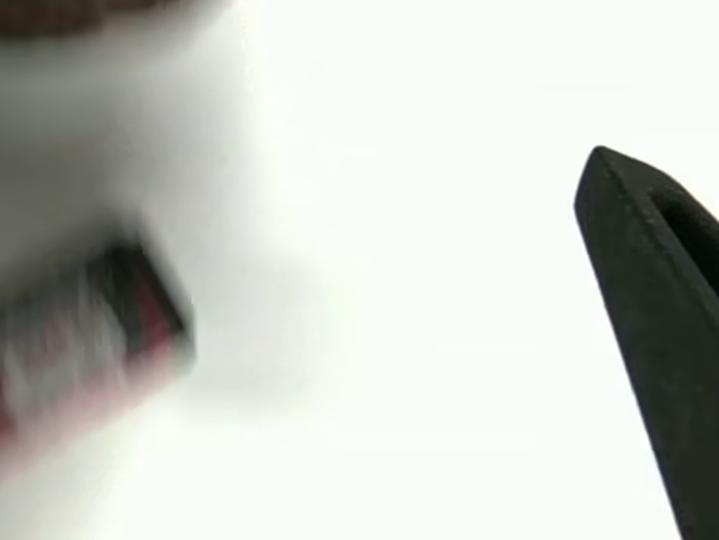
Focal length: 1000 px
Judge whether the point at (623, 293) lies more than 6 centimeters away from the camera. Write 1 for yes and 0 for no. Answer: 1
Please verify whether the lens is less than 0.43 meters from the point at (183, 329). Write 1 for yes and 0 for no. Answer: 1
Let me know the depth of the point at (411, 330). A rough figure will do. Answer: 0.34 meters
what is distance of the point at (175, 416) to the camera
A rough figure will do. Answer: 0.32 meters
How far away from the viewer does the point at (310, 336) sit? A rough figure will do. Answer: 0.33 meters
